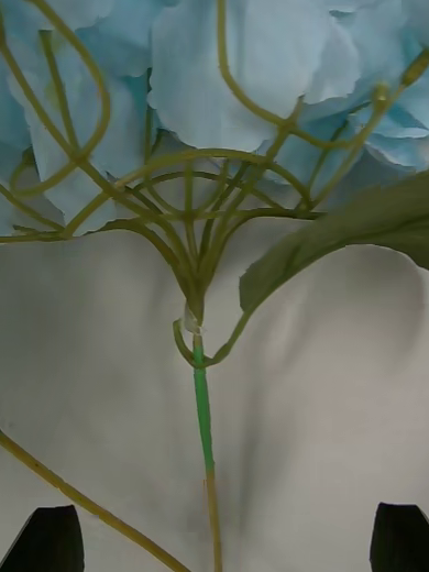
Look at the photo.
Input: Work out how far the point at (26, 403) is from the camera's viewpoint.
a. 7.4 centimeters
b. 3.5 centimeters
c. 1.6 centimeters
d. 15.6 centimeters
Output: d.
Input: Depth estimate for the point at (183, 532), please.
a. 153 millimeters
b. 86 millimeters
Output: a.
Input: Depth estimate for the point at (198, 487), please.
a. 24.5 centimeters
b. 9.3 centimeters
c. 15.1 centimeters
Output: c.
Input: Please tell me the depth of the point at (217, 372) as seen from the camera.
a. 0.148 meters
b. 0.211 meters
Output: a.
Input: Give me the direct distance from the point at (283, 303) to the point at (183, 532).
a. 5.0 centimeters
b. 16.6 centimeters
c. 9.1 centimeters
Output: c.
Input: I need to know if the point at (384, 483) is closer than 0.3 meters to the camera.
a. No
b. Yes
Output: b.
